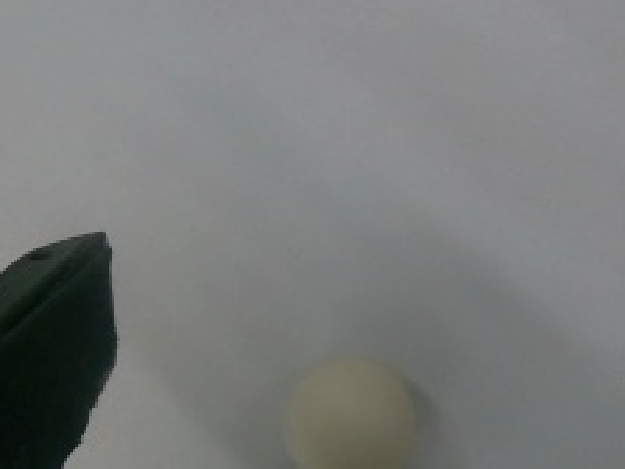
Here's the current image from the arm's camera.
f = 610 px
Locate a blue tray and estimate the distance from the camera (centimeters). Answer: no blue tray in view
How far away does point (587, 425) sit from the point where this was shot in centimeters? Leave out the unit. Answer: 20.9
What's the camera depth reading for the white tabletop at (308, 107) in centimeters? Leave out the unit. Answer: 26.4
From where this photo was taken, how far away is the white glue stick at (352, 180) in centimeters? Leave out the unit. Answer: not in frame
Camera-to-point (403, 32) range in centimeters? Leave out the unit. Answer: 28.5
